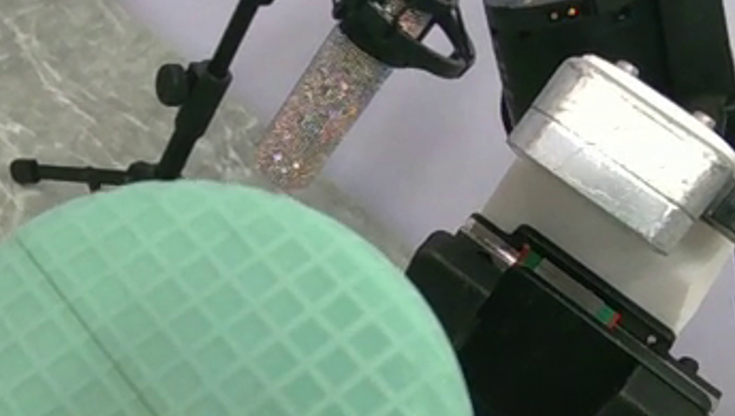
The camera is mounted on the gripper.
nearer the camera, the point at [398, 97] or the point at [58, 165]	The point at [58, 165].
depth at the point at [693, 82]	0.290 m.
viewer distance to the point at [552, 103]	0.209 m.
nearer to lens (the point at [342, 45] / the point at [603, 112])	The point at [603, 112].
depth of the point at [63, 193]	0.605 m.
